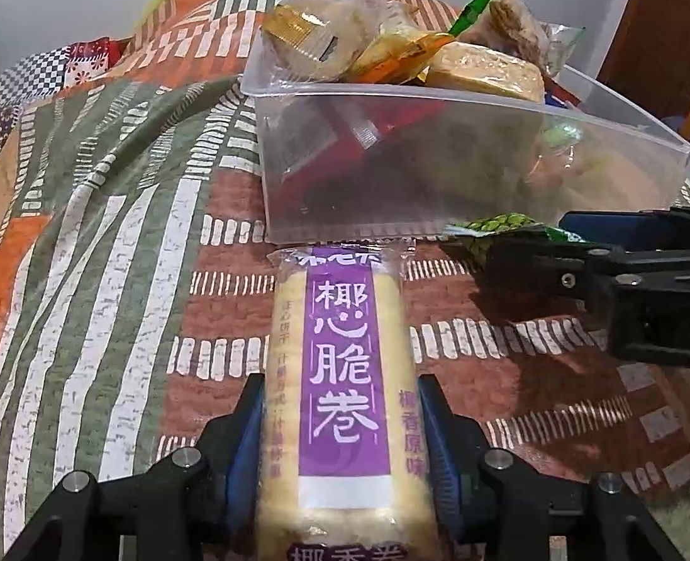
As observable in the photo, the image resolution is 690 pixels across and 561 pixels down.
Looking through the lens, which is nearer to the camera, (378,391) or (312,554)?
(312,554)

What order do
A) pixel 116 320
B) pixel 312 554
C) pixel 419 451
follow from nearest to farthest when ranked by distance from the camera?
1. pixel 312 554
2. pixel 419 451
3. pixel 116 320

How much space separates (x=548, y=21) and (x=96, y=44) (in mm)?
1983

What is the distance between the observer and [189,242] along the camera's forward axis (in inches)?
6.66

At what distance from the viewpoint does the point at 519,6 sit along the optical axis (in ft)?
0.626

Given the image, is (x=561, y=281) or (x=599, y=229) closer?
(x=561, y=281)

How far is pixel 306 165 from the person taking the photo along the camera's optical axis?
140 mm

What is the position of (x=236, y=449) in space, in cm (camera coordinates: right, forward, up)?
(-2.5, 8.1, -3.9)

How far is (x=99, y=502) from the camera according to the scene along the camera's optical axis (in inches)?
2.40

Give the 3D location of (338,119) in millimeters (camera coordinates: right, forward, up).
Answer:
(-2, 126, 56)

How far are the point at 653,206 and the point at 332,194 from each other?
20.4 centimetres

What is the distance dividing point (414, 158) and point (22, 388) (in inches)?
7.24

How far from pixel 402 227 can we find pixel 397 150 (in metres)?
0.041

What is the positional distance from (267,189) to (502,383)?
0.115 m

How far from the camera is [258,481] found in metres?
0.083

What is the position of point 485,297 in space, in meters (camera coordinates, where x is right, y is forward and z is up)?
(0.059, 0.156, -0.007)

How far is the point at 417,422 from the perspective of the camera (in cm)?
9.5

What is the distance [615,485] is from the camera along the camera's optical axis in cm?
6.0

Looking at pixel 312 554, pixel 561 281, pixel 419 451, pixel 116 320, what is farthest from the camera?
pixel 116 320

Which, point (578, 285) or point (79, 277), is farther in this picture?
point (79, 277)

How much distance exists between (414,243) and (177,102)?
0.175 meters

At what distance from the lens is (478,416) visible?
0.389 ft

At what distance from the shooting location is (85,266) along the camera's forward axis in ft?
0.498
